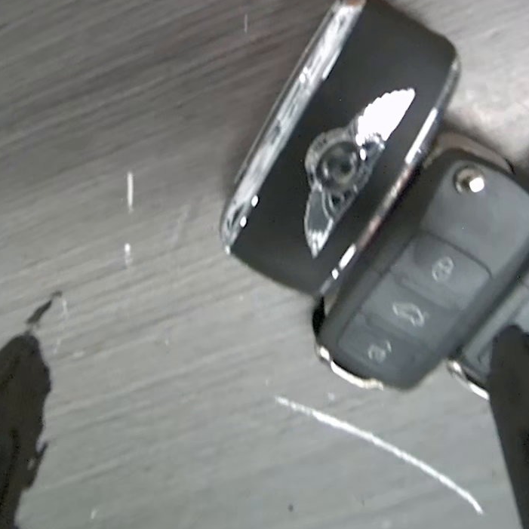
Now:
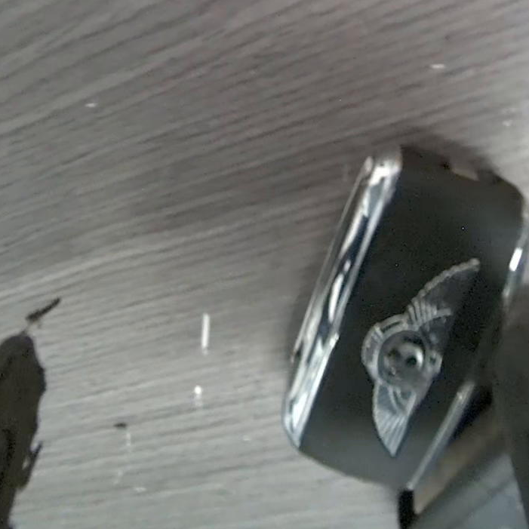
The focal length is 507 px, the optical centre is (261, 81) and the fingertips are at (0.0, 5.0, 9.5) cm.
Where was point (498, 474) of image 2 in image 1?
[390, 255]
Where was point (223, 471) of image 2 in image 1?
[156, 322]
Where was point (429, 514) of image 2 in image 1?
[336, 310]
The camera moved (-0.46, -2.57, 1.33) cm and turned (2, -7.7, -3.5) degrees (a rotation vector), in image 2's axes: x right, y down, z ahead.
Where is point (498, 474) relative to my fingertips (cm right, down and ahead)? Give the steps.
In image 1: (390, 255)
Lens distortion: small
Corrected for the turn = (390, 255) rotated by (-2, 7.7, 3.5) degrees = (456, 293)
Parallax in y = 293 − 474 = -181 px
Pixels from centre = 293 − 81 = 212 px
Depth = (focal length × move down − pixels from centre × move ahead) / parallax = (507 × (-2.57) − 212 × 1.33) / (-181) = (-1302.99 − 281.96) / (-181) = -1584.95 / (-181) = 8.8 cm
Right of the camera ≈ 4.1 cm
Down from the camera ≈ 6.5 cm
From the fingertips = (right, down, depth) − fingertips = (4.1, 6.5, 8.8) − (0.0, 5.0, 9.5) = (4.1, 1.5, -0.7) cm
If I closed now, would that point be between the fingertips? maybe
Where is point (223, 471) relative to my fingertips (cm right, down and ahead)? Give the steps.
In image 1: (156, 322)
Lens distortion: small
Corrected for the turn = (156, 322) rotated by (-2, 7.7, 3.5) degrees = (209, 334)
Parallax in y = 334 − 471 = -137 px
Pixels from centre = 334 − 81 = 253 px
Depth = (focal length × move down − pixels from centre × move ahead) / parallax = (507 × (-2.57) − 253 × 1.33) / (-137) = (-1302.99 − 336.49) / (-137) = -1639.48 / (-137) = 12.0 cm
Right of the camera ≈ -0.9 cm
Down from the camera ≈ 8.7 cm
From the fingertips = (right, down, depth) − fingertips = (-0.9, 8.7, 12.0) − (0.0, 5.0, 9.5) = (-0.9, 3.7, 2.5) cm
If I closed now, would that point be between the fingertips? no
